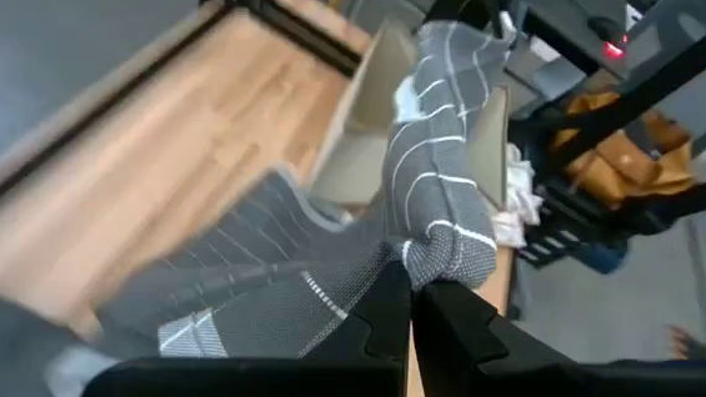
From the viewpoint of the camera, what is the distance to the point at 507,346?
60 millimetres

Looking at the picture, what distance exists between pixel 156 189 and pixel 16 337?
9.11 inches

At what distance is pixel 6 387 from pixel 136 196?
9.88 inches

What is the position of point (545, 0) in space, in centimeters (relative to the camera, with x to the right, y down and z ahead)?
(45.7, -47.0, 95.8)

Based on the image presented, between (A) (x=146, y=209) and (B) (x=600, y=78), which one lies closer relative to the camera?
(A) (x=146, y=209)

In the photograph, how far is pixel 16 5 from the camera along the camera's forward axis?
1.440 m

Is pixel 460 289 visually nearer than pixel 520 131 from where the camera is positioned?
Yes

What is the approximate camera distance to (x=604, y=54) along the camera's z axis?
3.095 ft

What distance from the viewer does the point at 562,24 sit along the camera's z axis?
93.2 cm

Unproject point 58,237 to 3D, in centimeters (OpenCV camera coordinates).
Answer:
(-35.5, 4.8, 48.8)

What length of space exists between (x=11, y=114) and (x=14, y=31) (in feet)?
1.133

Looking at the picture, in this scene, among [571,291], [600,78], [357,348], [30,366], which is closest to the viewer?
[357,348]

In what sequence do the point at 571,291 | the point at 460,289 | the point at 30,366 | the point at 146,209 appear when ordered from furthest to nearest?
the point at 571,291
the point at 146,209
the point at 30,366
the point at 460,289

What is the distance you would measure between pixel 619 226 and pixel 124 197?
1.098 metres

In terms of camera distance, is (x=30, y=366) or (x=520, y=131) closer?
(x=30, y=366)

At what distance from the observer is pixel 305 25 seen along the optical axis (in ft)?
2.740

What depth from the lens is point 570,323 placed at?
1.670m

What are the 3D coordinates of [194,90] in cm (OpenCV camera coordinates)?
(-25.8, -17.6, 66.7)

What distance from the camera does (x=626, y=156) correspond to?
43.35 inches

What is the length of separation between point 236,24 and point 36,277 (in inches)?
21.36

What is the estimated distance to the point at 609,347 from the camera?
1692mm

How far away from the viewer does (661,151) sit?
3.870ft

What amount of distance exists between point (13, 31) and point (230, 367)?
6.082ft
